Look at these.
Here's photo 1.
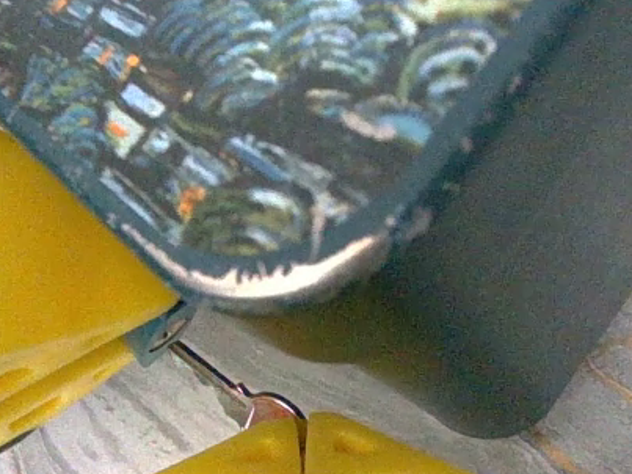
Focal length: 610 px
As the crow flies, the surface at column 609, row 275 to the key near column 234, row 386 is 88 millimetres.
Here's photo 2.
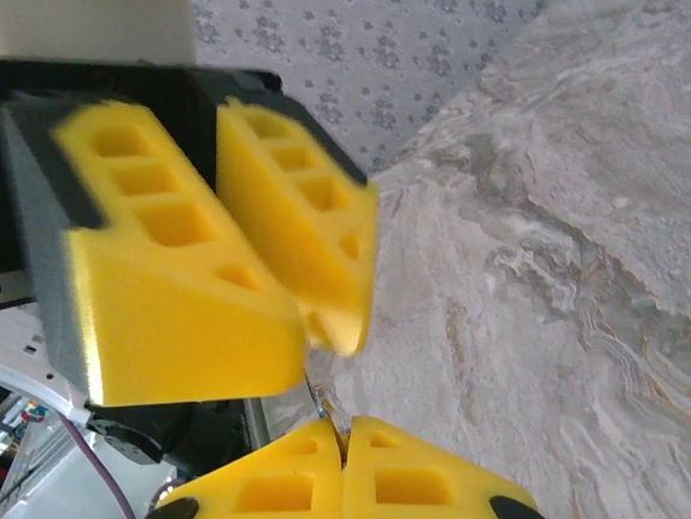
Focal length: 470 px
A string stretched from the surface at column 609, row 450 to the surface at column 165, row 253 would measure 280 millimetres.
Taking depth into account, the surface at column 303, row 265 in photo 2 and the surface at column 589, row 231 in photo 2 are 341 millimetres apart.
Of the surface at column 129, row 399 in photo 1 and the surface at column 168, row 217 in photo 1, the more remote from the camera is the surface at column 129, row 399 in photo 1.
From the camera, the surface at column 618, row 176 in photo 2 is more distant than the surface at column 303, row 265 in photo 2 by 292 millimetres.
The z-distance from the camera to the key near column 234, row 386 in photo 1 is 145 millimetres.
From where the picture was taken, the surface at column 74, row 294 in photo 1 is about 79 millimetres away.
